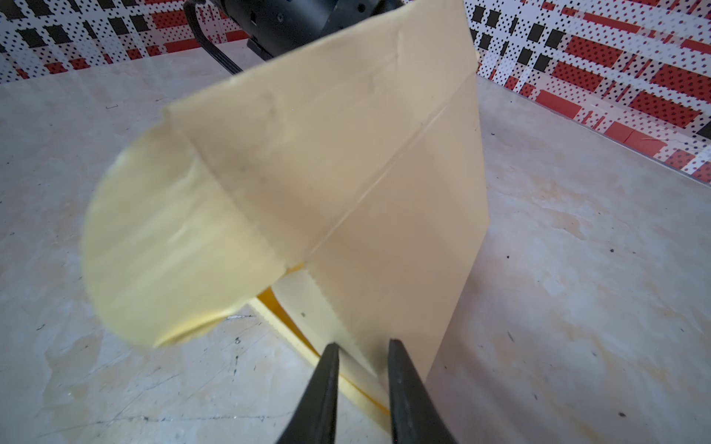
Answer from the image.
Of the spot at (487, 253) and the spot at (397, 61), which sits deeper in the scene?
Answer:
the spot at (487, 253)
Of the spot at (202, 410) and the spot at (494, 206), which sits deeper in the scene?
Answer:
the spot at (494, 206)
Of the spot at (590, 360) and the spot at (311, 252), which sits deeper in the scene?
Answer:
the spot at (590, 360)
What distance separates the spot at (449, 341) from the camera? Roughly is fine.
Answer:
approx. 18 cm
